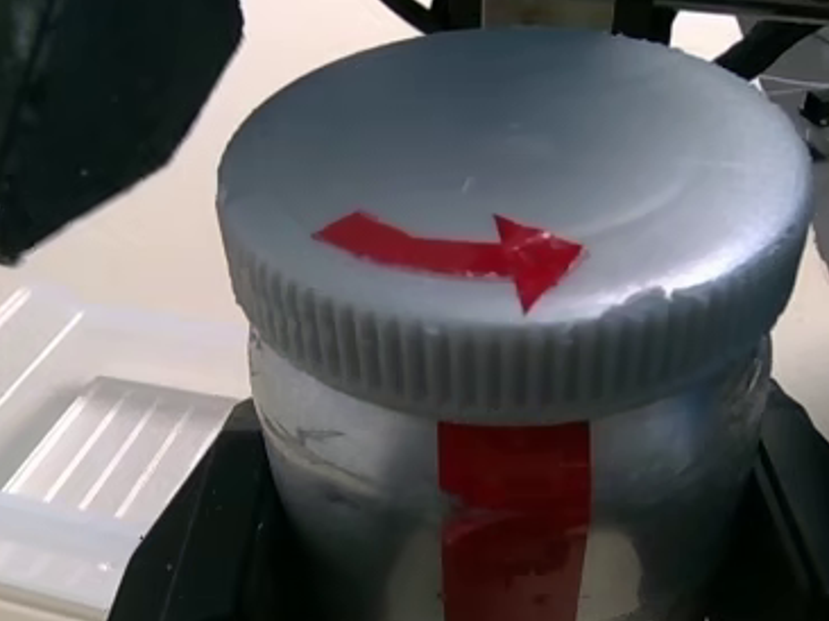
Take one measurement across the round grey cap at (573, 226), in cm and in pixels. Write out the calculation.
Actual span ≈ 5.3 cm
Endpoints: (223, 226), (807, 226)
Span in pixels = 807 - 223 = 584 px
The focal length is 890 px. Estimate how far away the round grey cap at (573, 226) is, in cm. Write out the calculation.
Depth = focal length * actual span / span in pixels = 890 * 5.3 / 584 = 8.1 cm
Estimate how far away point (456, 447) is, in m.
0.080
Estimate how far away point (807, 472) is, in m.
0.100
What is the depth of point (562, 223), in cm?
8.0
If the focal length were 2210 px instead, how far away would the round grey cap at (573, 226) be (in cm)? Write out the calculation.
Depth = focal length * actual span / span in pixels = 2210 * 5.3 / 584 = 20.1 cm
